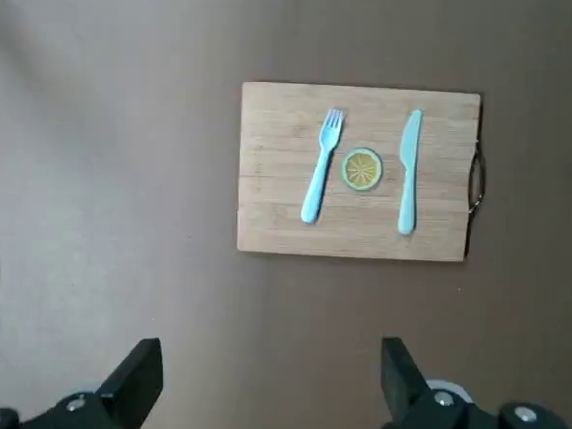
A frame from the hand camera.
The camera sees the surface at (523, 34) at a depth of 19.9 in.
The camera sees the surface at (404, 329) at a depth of 22.3 in.
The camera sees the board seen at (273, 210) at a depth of 21.4 in.
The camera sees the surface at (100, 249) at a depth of 22.6 in.
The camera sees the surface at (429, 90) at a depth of 20.5 in.
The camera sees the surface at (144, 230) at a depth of 22.3 in.
